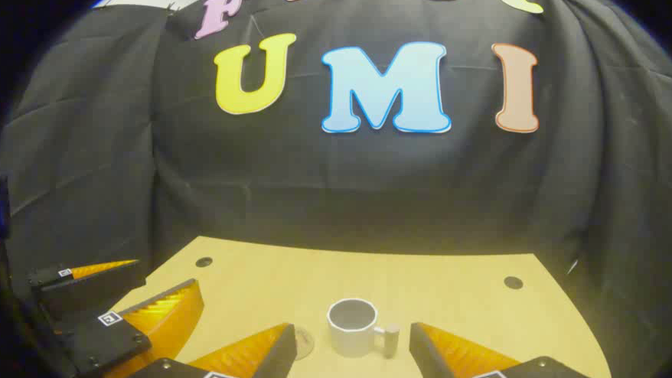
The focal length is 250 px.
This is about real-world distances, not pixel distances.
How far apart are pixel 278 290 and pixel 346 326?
20.8 cm

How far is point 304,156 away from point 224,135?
28.7 cm

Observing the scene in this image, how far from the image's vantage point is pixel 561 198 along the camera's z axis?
54.8cm

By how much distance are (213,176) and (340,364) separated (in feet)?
2.415

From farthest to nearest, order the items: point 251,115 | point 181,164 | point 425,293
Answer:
1. point 181,164
2. point 251,115
3. point 425,293

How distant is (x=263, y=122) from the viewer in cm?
68.9

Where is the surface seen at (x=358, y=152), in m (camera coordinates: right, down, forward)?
(0.060, -0.113, 0.662)

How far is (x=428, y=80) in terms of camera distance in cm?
56.8

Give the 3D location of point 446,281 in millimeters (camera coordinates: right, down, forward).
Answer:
(268, 253, 512)

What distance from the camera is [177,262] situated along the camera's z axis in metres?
0.605

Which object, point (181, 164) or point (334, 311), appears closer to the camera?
point (334, 311)

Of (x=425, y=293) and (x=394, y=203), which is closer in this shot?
(x=425, y=293)

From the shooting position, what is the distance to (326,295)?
498 mm

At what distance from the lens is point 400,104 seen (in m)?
0.605

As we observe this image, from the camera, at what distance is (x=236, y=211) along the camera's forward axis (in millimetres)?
790

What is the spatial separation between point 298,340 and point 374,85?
0.693 metres

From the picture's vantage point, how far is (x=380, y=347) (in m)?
0.343
